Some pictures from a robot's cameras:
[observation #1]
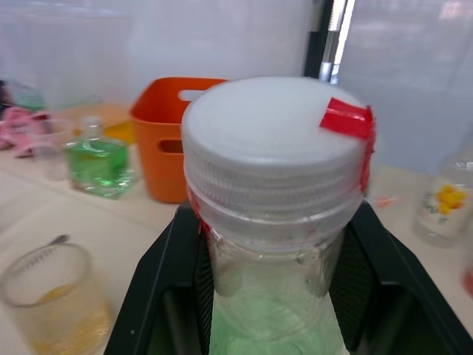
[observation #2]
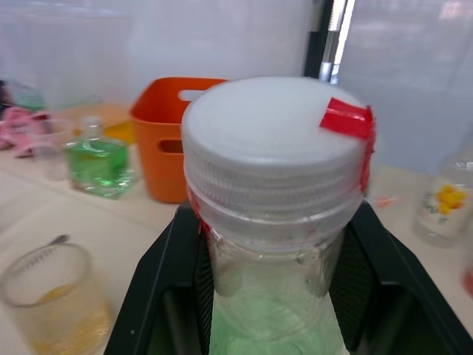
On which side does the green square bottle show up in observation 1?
left
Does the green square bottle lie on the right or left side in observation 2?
left
